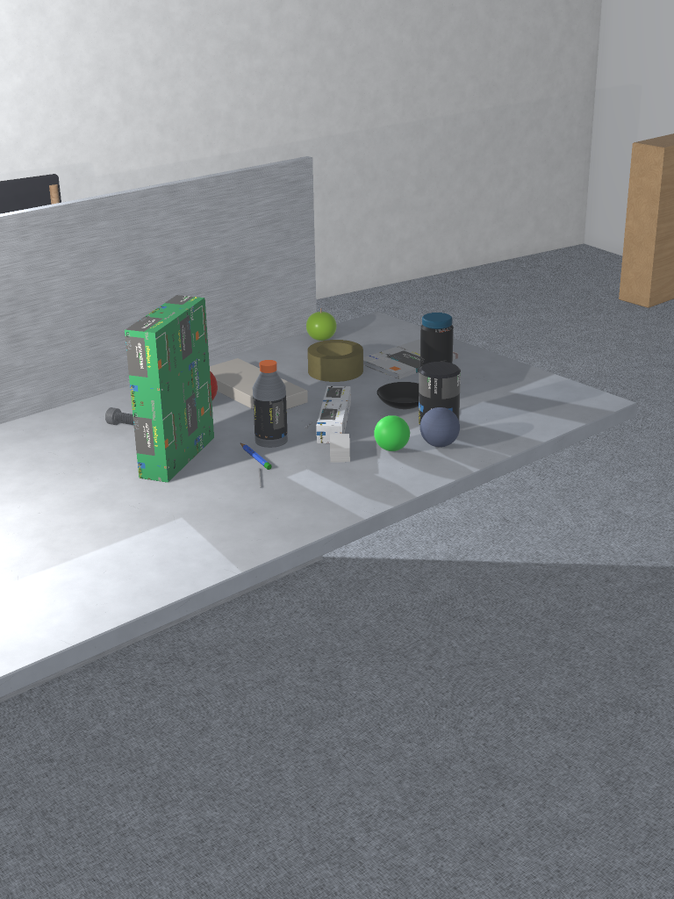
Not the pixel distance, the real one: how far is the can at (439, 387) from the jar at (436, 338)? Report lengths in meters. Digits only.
0.20
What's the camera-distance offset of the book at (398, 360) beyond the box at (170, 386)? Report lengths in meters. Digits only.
0.50
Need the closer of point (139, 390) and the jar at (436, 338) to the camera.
point (139, 390)
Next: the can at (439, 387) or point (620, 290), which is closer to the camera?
can at (439, 387)
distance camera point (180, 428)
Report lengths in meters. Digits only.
2.00
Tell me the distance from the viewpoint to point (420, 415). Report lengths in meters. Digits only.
2.16
